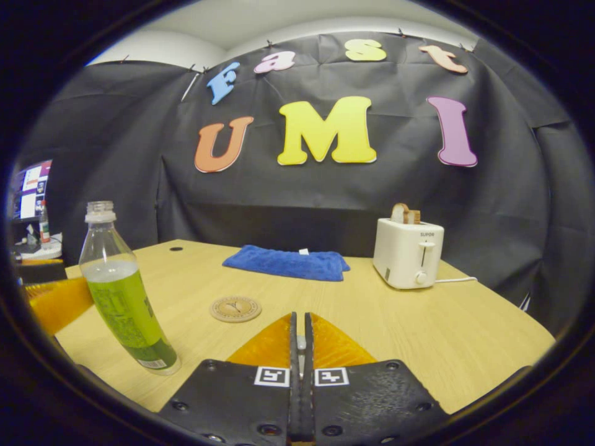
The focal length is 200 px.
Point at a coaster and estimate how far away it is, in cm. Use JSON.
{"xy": [233, 308], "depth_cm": 32.5}
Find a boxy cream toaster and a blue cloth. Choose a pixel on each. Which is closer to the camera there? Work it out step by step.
Boxy cream toaster: at (407, 254), depth ≈ 40.5 cm
Blue cloth: at (321, 265), depth ≈ 57.3 cm
Compare the depths: 40.5 < 57.3
Closer to the camera: boxy cream toaster
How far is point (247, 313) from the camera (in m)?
0.314
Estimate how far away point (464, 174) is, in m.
0.482
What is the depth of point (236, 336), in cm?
25.0
